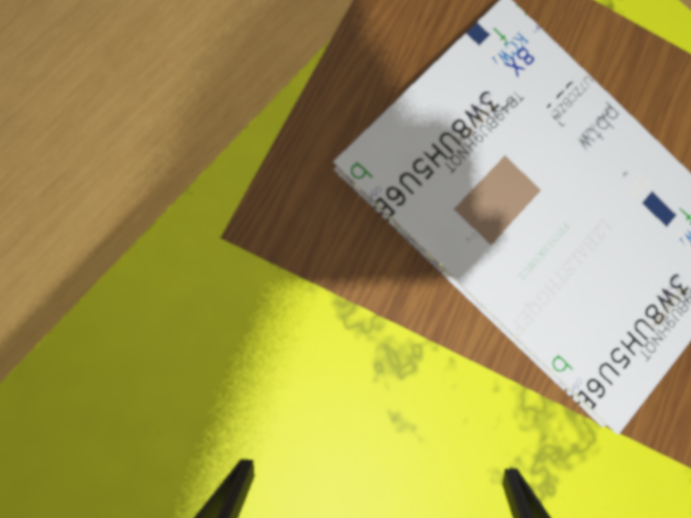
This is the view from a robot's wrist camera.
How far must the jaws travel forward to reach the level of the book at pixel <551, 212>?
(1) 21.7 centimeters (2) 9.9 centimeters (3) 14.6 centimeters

3

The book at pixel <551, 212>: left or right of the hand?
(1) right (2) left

1

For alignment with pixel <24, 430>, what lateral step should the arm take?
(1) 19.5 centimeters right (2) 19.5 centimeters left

2

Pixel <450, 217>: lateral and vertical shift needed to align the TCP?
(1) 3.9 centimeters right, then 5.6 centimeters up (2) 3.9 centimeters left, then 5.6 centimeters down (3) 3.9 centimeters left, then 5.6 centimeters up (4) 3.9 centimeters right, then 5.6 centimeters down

1

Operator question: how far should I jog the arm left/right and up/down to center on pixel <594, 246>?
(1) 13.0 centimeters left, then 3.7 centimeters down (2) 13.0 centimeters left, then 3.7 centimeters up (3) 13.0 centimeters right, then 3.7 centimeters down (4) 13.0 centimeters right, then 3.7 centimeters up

4

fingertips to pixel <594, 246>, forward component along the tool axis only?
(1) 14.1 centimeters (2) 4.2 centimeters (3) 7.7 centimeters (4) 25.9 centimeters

1

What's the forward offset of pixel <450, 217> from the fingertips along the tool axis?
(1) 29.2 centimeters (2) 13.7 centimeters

2

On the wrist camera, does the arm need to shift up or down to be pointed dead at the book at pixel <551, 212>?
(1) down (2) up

2

